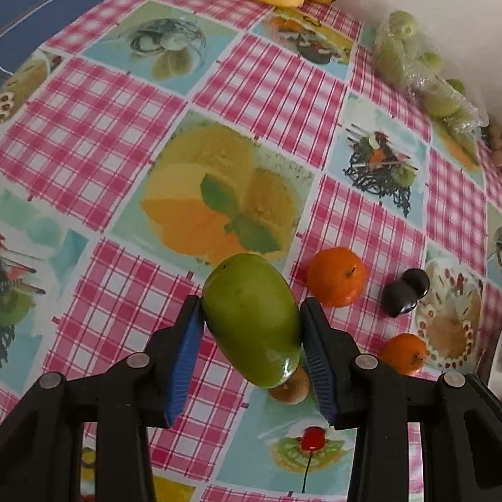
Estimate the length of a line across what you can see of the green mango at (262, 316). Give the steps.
Actual size ≈ 3.2 cm
Edge pixels: (217, 342), (295, 298)
Size in the image = √((295 - 217)² + (342 - 298)²) = 90 px
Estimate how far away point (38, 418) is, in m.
0.047
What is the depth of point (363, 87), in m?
0.295
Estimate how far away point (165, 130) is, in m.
0.210
